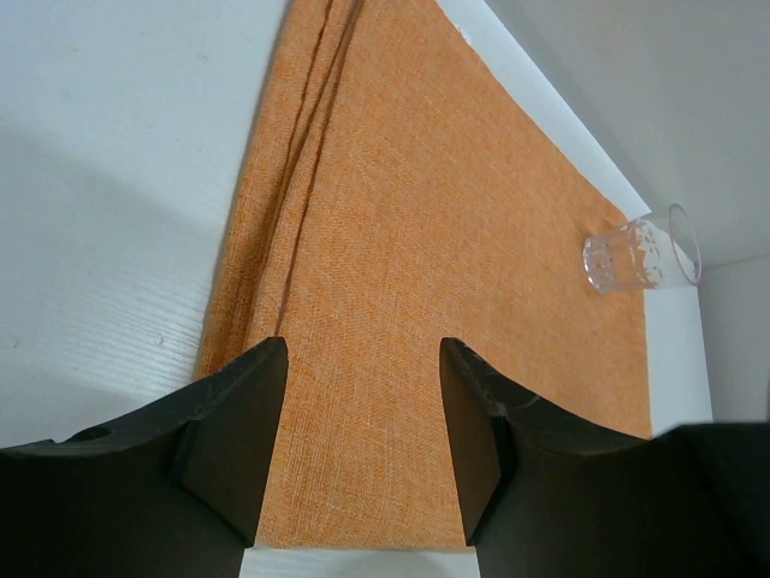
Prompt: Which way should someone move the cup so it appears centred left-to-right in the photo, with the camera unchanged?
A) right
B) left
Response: B

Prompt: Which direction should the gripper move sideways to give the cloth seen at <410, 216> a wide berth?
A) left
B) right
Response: A

